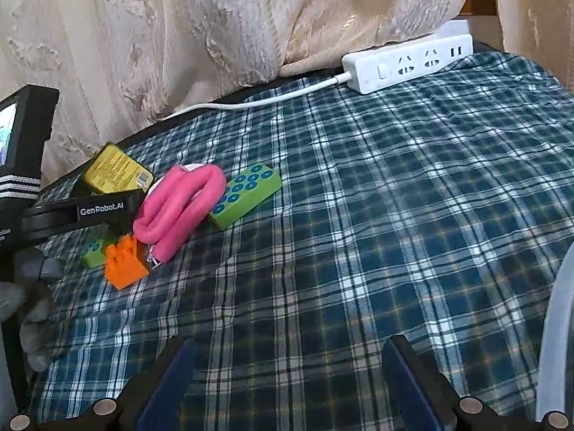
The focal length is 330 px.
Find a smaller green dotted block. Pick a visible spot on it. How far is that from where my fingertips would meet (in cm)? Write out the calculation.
Where the fingertips would meet: at (293, 344), depth: about 12.9 cm
Smaller green dotted block: at (260, 181), depth: about 23.9 cm
Forward = object depth - fingertip depth = 23.9 - 12.9 = 11.0 cm
Right of the fingertips: about -2.4 cm
Down from the fingertips: about -9.1 cm
Straight-line distance = sqrt(forward^2 + right^2 + down^2) = sqrt(11.0^2 + (-2.4)^2 + (-9.1)^2) = 14.5 cm
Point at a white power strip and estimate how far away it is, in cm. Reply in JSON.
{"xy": [374, 69], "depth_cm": 30.7}
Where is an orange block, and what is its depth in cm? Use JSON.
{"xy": [125, 267], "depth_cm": 22.0}
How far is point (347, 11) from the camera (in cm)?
32.8
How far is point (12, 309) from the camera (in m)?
0.145
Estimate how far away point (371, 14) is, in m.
0.287
